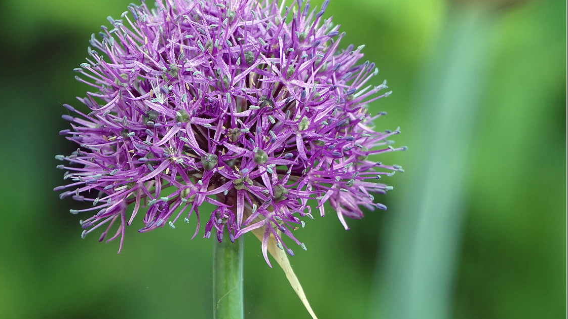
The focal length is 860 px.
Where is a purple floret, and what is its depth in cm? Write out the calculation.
Position in the image: (222, 116)
Endpoints: (64, 116), (381, 113)
Size in pixels = √((381 - 64)² + (116 - 113)²) = 317 px
Real size ≈ 8.0 cm
Distance from the camera = focal length × real size / size in pixels = 860 × 8.0 / 317 = 21.7 cm
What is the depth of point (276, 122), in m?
0.21
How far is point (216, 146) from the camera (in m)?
0.21
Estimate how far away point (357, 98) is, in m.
0.23
